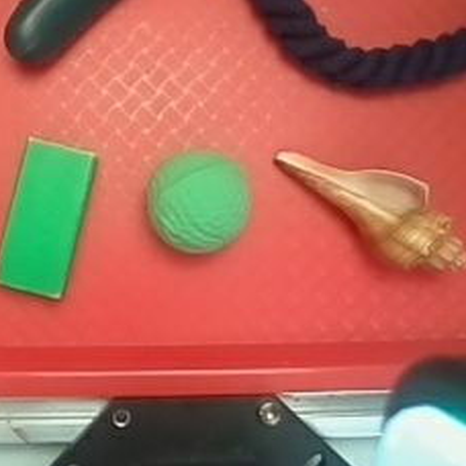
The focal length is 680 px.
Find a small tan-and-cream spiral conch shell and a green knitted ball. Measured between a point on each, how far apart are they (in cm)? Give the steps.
Small tan-and-cream spiral conch shell: pixel (379, 213), depth ≈ 27.1 cm
Green knitted ball: pixel (197, 203), depth ≈ 25.4 cm
Offset in the image plane ≈ 7.5 cm
Depth offset = 27.1 − 25.4 = 1.7 cm
Distance = √(offset in the image plane² + depth offset²) = √(7.5² + 1.7²) = 7.7 cm
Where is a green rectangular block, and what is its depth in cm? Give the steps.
Location: (45, 217)
Opposite edges: (26, 293), (63, 146)
Span in pixels = √((63 − 26)² + (293 − 146)²) = 152 px
Physical span ≈ 6.2 cm
Depth = focal length × physical span ÷ span in pixels = 680 × 6.2 ÷ 152 = 27.7 cm
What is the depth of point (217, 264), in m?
0.291
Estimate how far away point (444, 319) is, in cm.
29.1
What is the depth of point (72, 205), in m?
0.278
